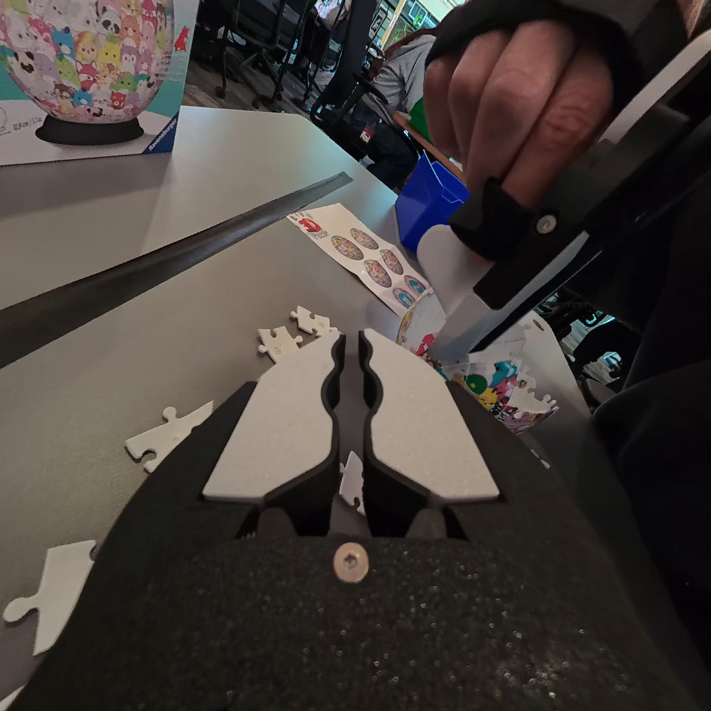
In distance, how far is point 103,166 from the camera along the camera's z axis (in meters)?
0.226

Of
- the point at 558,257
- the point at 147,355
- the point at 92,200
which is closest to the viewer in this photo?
the point at 558,257

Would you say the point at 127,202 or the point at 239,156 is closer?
the point at 127,202

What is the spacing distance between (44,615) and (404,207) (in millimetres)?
609

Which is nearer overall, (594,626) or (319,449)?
(594,626)

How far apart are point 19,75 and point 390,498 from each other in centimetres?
28.0

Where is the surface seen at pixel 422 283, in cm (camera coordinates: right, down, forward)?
(10.0, -10.7, 44.4)

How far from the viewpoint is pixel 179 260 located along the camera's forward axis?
214mm

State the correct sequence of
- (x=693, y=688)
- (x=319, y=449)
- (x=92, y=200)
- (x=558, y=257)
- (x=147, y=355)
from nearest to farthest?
(x=319, y=449), (x=558, y=257), (x=147, y=355), (x=92, y=200), (x=693, y=688)

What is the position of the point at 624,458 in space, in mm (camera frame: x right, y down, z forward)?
(378, 145, 420)

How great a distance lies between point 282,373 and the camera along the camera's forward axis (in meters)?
0.098

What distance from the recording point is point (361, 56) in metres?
1.781

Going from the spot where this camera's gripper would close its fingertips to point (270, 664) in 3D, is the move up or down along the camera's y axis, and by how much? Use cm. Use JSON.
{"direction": "down", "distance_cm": 5.0}

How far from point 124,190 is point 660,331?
53.3 cm

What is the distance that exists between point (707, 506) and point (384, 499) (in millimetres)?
426

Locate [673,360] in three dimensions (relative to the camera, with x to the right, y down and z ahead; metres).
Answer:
(0.374, 0.005, 0.351)

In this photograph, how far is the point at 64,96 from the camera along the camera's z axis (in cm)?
18.4

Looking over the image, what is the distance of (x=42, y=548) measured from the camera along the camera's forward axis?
0.339 ft

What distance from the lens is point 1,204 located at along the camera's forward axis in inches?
6.56

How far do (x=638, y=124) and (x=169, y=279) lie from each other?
0.235 meters

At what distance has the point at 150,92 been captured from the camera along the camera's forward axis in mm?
231

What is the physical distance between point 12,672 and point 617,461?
600 millimetres

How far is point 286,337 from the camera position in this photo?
0.222m

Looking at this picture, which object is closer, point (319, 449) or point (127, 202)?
point (319, 449)

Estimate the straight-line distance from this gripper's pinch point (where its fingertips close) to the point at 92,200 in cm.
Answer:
21.0

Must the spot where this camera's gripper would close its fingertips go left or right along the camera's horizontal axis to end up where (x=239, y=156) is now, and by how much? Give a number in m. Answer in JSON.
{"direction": "left", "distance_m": 0.138}

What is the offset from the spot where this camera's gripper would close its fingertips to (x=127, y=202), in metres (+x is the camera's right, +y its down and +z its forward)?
(-0.166, -0.103, 0.076)
